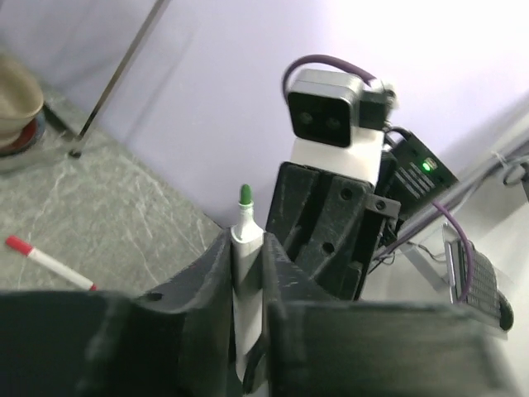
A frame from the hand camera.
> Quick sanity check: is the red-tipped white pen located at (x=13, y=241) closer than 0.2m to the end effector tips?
no
